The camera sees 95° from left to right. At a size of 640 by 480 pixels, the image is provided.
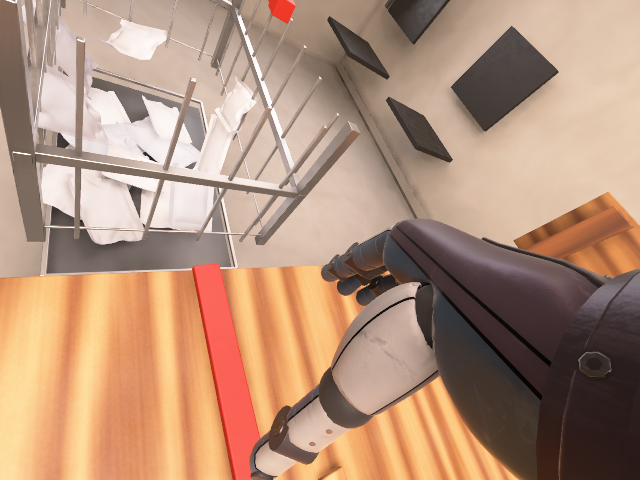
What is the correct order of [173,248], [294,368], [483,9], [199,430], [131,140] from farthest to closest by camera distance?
1. [483,9]
2. [131,140]
3. [173,248]
4. [294,368]
5. [199,430]

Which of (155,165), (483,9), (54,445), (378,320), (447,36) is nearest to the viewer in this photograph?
(378,320)

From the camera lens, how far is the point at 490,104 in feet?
6.651

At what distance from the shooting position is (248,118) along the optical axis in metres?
1.936

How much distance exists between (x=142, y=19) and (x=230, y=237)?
179.0cm

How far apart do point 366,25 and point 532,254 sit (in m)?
3.785

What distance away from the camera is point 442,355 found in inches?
2.50

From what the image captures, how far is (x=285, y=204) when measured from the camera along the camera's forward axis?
74.3 centimetres

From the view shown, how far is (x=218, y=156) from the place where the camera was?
3.355ft

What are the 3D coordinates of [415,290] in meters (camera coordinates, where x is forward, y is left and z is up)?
(0.077, -0.025, -0.013)

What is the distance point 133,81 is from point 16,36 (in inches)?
41.91

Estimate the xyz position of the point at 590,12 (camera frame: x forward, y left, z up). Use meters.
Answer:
(1.708, -1.585, 1.333)

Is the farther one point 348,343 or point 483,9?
point 483,9

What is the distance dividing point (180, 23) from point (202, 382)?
2595 millimetres

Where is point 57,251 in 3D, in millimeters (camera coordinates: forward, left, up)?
(760, 685, -30)

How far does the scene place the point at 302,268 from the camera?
433 millimetres

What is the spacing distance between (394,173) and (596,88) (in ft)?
4.520

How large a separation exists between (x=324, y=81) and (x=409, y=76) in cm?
87.4

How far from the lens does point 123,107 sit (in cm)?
112.0

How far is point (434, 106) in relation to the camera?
2453mm

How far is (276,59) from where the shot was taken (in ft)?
8.705

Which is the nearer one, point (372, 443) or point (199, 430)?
point (199, 430)

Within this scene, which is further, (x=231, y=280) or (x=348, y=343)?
(x=231, y=280)
